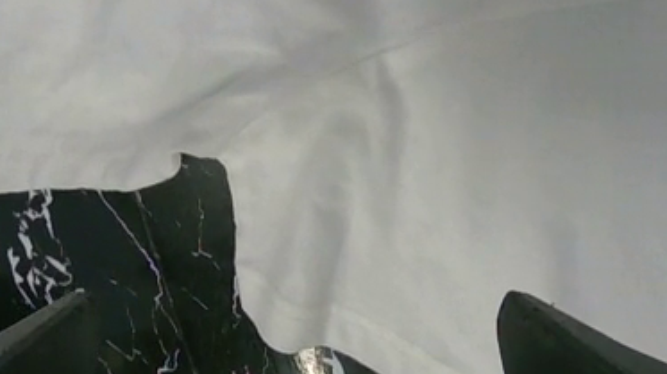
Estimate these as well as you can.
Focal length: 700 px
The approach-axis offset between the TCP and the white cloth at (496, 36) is 7.7 cm.
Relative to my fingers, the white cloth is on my right.
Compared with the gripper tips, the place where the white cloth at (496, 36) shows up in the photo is higher.
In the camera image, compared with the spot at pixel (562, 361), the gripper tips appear higher.
